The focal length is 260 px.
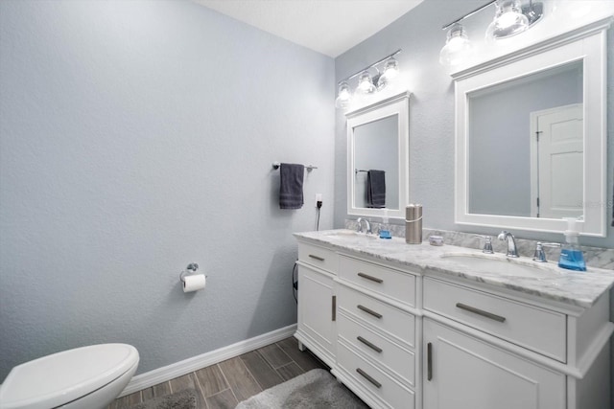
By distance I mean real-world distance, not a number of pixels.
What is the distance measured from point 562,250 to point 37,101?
8.31 ft

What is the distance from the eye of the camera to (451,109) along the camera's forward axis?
1.56m

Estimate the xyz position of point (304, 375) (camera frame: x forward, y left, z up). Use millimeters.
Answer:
(1669, 15, -1094)

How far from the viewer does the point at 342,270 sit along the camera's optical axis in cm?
155

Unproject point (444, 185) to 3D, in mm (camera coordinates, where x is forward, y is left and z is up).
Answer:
(1602, -842, 117)

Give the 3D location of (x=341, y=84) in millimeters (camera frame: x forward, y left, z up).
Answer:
(2219, -288, 1016)

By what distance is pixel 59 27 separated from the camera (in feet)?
4.48

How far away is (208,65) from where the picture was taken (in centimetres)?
179

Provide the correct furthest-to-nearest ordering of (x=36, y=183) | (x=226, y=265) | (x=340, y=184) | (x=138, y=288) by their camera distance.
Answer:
1. (x=340, y=184)
2. (x=226, y=265)
3. (x=138, y=288)
4. (x=36, y=183)

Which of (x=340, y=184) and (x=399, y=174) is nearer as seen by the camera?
(x=399, y=174)

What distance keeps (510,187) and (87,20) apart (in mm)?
2431

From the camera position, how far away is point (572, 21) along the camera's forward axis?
1140mm

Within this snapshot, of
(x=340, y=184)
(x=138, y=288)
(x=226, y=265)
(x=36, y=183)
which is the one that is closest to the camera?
(x=36, y=183)

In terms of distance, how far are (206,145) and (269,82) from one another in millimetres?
713

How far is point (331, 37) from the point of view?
212cm

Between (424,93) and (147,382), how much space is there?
8.28 ft

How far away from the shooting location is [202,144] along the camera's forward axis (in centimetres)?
178

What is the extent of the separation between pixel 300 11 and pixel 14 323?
8.00ft

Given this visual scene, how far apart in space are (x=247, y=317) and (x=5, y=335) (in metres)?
1.26

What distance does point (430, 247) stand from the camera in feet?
4.89

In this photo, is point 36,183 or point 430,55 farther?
point 430,55

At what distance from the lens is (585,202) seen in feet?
3.65

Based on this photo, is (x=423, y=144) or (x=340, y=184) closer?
(x=423, y=144)
